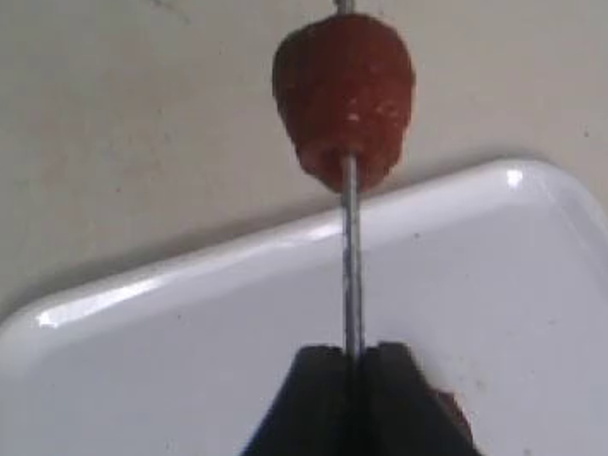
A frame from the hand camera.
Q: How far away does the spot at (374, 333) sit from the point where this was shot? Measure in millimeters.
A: 337mm
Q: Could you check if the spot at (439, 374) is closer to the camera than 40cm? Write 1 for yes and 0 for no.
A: 1
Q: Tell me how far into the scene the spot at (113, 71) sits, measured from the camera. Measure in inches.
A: 18.1in
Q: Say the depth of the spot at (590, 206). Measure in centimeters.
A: 35.5cm
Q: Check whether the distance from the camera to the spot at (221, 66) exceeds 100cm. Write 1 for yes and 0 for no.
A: 0
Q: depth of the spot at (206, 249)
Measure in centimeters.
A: 36.5cm
